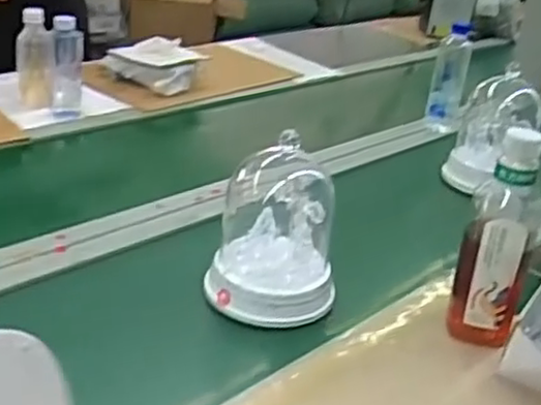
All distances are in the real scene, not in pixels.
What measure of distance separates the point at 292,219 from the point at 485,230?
23.0 cm

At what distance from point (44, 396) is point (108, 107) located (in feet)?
3.96

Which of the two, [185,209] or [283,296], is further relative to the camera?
[185,209]

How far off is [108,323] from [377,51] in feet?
5.50

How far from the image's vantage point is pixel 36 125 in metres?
1.35

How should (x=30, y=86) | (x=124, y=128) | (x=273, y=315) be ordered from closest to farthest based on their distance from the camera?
(x=273, y=315)
(x=30, y=86)
(x=124, y=128)

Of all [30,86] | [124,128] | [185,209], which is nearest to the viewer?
[185,209]

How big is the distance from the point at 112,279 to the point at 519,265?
1.569 ft

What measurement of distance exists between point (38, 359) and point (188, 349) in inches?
22.92

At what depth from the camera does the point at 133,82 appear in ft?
5.10

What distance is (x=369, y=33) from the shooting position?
2.36 metres

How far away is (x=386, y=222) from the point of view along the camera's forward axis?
173.7cm

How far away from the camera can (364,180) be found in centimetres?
175.4

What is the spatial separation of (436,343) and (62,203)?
38.66 inches

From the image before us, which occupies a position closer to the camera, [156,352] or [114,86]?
[156,352]

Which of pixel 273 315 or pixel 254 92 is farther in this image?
pixel 254 92

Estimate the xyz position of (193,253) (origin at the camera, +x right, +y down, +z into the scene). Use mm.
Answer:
(-98, 65, 959)

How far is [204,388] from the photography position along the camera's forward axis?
0.90 m

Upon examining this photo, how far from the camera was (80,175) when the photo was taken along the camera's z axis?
5.181ft

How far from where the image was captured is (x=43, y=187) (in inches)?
60.79

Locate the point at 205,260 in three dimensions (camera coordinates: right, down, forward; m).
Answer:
(-0.082, 0.074, 0.948)

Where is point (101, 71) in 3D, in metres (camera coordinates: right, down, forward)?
(-0.376, -0.292, 1.680)

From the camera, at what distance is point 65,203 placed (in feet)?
5.21
